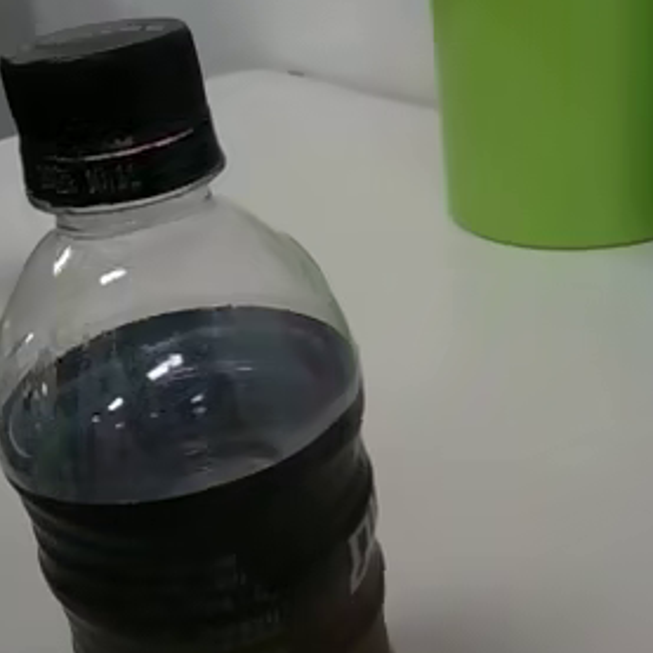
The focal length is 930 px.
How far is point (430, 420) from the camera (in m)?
0.370
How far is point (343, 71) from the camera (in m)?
0.810
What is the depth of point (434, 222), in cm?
54.2
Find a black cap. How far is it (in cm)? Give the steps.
Pixel: (111, 107)
Edge pixels: (21, 133), (204, 91)
Size in pixels = √((204 - 21)² + (133 - 91)²) = 188 px
Real size ≈ 2.8 cm
Distance from the camera = focal length × real size / size in pixels = 930 × 2.8 / 188 = 13.9 cm
